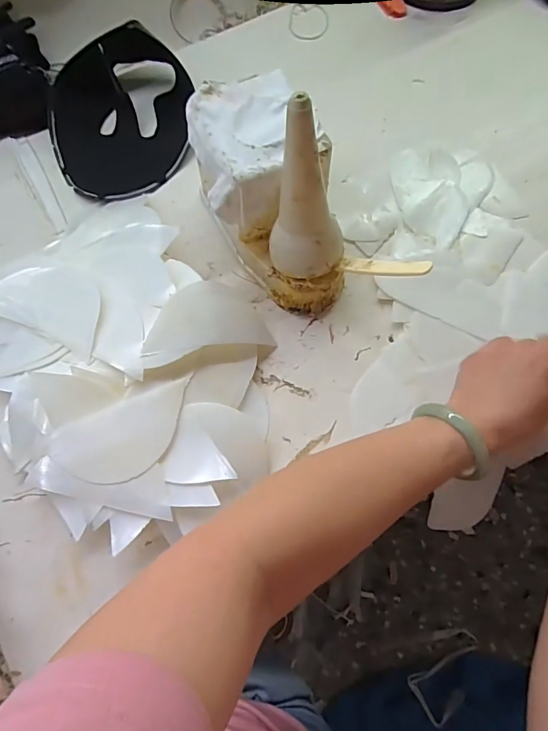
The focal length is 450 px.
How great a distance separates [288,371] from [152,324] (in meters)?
0.14

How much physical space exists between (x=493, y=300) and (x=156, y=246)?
1.144 ft

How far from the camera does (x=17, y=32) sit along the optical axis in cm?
54.9

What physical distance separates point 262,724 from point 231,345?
32.5 cm

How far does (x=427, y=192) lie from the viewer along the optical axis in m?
0.52

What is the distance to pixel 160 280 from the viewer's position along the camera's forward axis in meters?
0.43

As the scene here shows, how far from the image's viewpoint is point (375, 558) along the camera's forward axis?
103.7cm

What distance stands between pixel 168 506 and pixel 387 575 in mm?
820

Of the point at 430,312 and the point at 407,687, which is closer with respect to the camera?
the point at 430,312

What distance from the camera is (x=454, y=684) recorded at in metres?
0.93

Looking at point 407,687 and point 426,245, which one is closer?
point 426,245

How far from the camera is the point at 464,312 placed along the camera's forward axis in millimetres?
462

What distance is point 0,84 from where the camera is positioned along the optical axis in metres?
0.54

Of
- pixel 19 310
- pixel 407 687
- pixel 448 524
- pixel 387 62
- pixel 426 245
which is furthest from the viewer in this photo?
pixel 407 687

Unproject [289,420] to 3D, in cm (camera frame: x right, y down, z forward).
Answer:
(1.5, 5.3, 42.9)

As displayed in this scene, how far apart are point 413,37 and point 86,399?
63.8 centimetres

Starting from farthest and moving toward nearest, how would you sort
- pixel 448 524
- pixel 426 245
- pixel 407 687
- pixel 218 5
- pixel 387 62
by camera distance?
pixel 407 687, pixel 218 5, pixel 387 62, pixel 426 245, pixel 448 524

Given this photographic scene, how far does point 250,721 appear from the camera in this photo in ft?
1.22

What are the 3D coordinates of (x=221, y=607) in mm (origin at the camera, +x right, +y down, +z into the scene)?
(-25, 116, 215)

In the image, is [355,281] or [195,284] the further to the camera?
[355,281]

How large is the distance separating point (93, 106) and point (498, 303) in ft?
1.75

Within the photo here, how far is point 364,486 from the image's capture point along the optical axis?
28.0 cm

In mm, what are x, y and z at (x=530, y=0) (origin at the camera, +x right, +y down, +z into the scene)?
(373, -528, 650)
